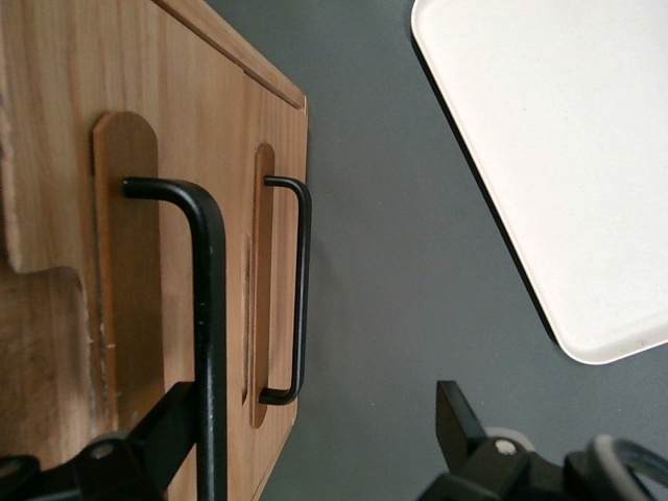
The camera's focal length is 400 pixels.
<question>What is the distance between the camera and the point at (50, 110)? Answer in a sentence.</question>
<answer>The distance between the lens and the point at (50, 110) is 10.7 cm.</answer>
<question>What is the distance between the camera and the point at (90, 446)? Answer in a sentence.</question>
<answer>The distance between the lens and the point at (90, 446) is 10.1 cm.</answer>
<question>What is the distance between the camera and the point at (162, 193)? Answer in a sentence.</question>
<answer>The distance between the lens and the point at (162, 193) is 13.1 cm.</answer>
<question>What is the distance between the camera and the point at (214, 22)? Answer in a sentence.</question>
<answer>The distance between the lens and the point at (214, 22) is 19.6 cm.</answer>
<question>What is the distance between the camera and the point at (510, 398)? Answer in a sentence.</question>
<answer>The distance between the lens and the point at (510, 398) is 41.2 cm.</answer>
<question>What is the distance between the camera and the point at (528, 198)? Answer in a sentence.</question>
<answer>The distance between the lens and the point at (528, 198) is 37.4 cm.</answer>
